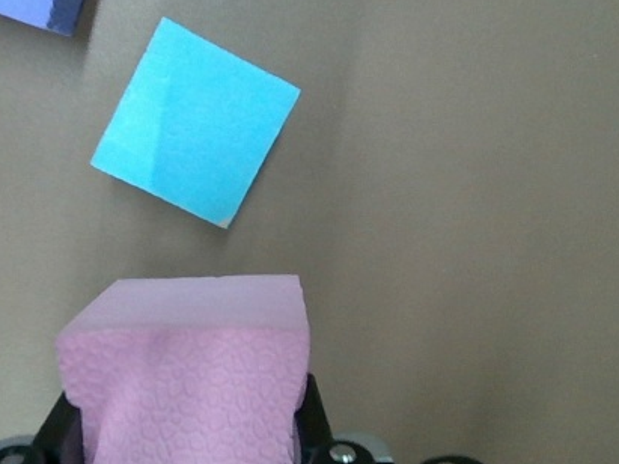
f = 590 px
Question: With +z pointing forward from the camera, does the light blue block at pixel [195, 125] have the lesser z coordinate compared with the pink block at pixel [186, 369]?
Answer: No

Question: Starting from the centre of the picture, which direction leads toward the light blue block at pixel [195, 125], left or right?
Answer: Left

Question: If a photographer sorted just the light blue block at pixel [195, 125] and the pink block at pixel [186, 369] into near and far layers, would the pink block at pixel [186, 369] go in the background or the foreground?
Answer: The foreground

